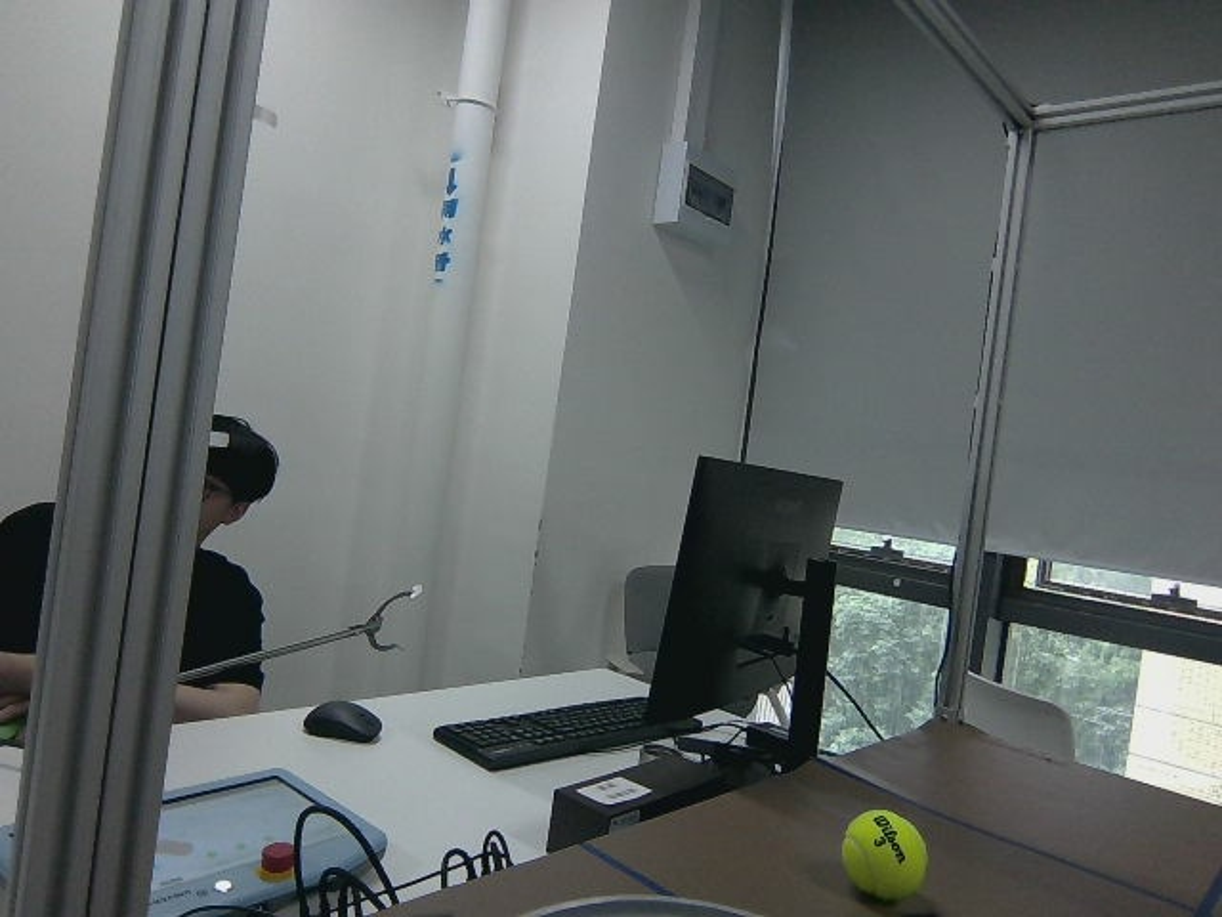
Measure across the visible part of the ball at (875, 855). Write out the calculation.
Actual size ≈ 6.7 cm
Edge pixels: (842, 855), (927, 855)
Size in the image = 927 - 842 = 85 px
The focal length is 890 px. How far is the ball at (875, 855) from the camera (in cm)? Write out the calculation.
Distance = focal length · actual size / size in the image = 890 · 6.7 / 85 = 70.2 cm
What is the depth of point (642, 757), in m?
1.203
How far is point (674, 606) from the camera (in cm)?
102.3
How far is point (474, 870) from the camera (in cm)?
79.1
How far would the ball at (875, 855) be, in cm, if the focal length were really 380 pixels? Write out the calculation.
Distance = focal length · actual size / size in the image = 380 · 6.7 / 85 = 30.0 cm
